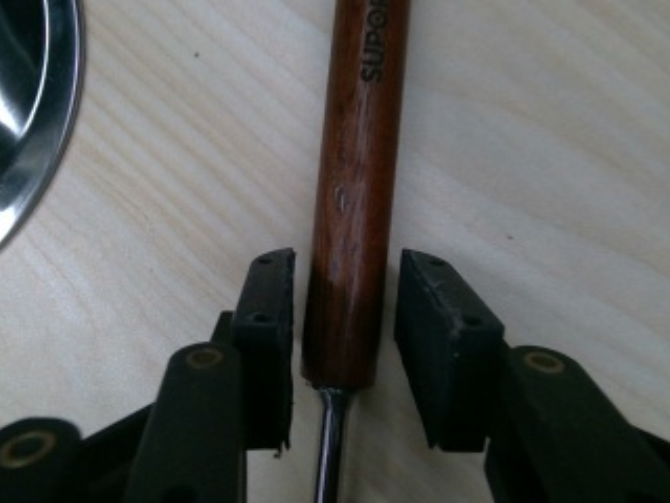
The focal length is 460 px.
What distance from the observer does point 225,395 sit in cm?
6.0

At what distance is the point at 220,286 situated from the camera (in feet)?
0.391

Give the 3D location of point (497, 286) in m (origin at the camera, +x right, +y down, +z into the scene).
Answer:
(0.042, 0.009, 0.121)

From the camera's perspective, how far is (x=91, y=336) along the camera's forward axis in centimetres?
11.7

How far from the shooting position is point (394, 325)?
102 millimetres

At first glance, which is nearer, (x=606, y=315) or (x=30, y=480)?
(x=30, y=480)

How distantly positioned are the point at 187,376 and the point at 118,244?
7.0cm

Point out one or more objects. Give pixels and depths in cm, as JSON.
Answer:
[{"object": "brown handle", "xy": [356, 179], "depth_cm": 8.9}]

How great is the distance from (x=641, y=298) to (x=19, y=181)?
16.6 cm

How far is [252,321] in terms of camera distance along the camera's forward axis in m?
0.070

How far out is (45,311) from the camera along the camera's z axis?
11.7 cm

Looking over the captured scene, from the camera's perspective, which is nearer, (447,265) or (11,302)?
(447,265)

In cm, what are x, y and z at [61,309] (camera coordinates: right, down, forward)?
(-7.4, 1.6, 11.7)

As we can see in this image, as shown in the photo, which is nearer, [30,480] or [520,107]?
[30,480]

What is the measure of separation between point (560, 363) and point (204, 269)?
8.5 centimetres

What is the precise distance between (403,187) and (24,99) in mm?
105

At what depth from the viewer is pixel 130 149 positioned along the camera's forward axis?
12.0cm

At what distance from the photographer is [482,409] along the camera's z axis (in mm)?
74
